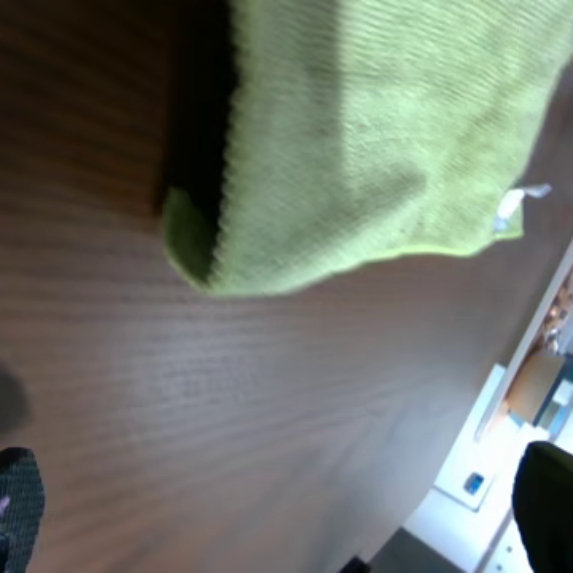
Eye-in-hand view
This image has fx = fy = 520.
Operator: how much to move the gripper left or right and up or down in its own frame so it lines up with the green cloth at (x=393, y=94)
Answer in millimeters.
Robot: It's 37 millimeters to the right and 57 millimeters up.
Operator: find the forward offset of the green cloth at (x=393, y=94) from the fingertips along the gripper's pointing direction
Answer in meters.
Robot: Around 0.087 meters to go.
